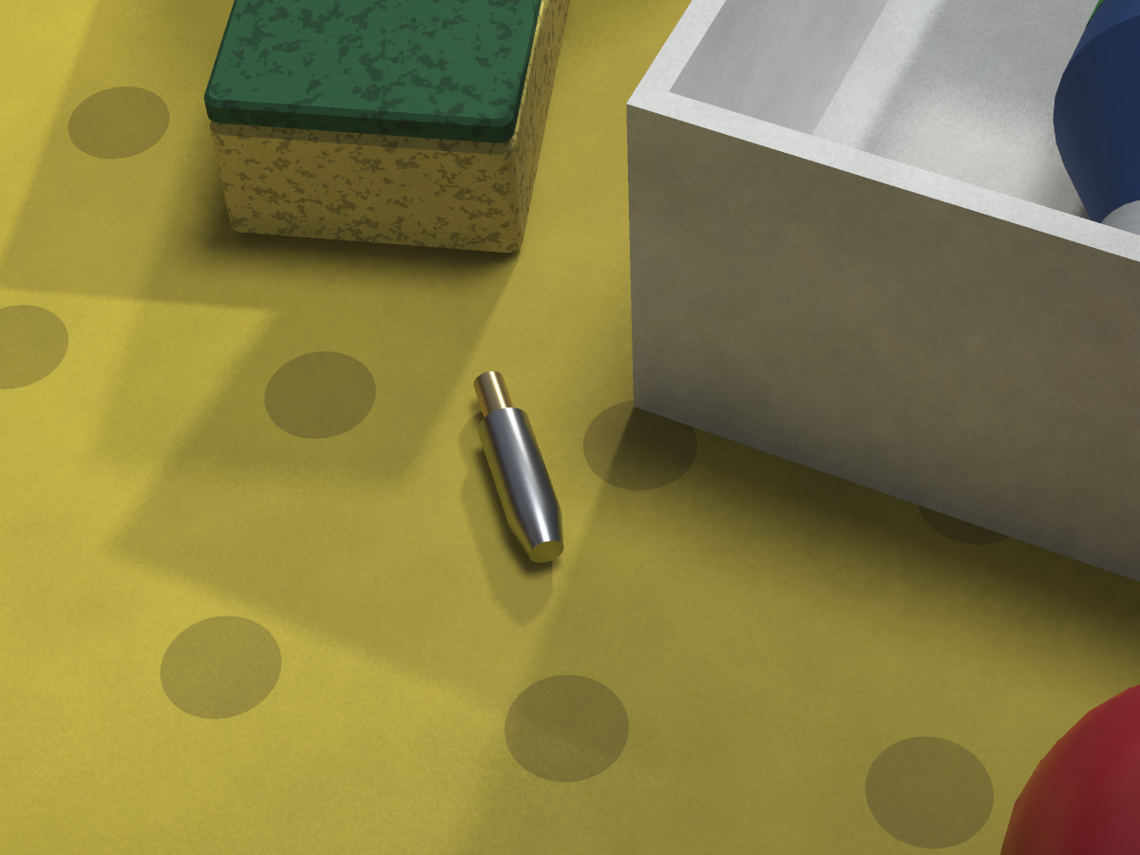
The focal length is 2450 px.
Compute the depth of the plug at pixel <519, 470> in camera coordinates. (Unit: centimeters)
41.6 centimeters
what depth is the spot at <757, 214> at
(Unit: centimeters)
38.2 centimeters
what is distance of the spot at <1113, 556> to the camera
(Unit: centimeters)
40.6 centimeters
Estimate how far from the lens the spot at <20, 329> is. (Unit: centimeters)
45.2 centimeters
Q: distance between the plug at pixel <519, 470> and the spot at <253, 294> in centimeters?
7.1 centimeters
